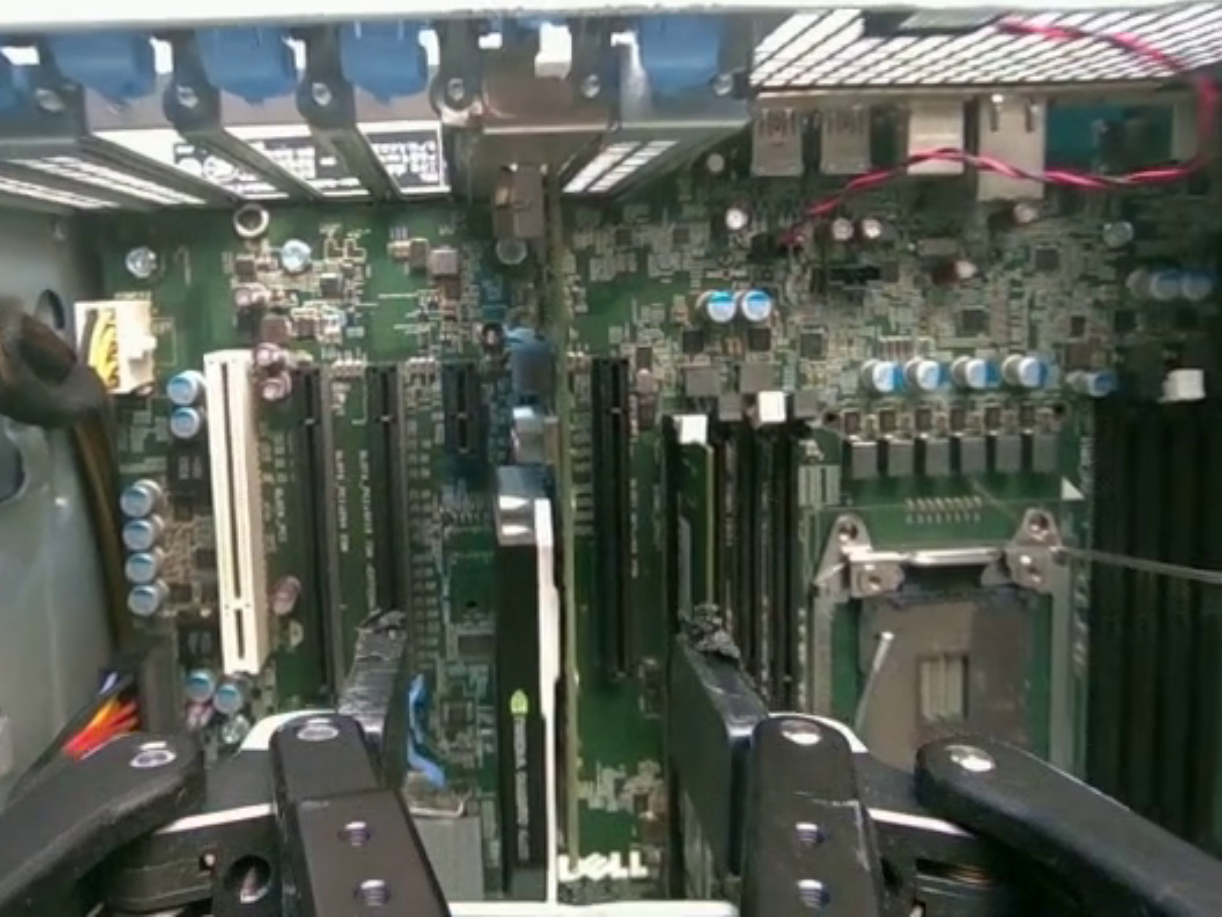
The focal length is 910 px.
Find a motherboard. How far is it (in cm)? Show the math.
Position in the image: (764, 406)
Opposite edges: (135, 593), (1092, 447)
Size in pixels = sqrt((1092 - 135)**2 + (593 - 447)**2) = 968 px
Real size ~ 27.1 cm
Distance from the camera = focal length * real size / size in pixels = 910 * 27.1 / 968 = 25.5 cm
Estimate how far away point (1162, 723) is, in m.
0.27
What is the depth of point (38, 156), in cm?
14.7
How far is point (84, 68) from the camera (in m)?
0.13
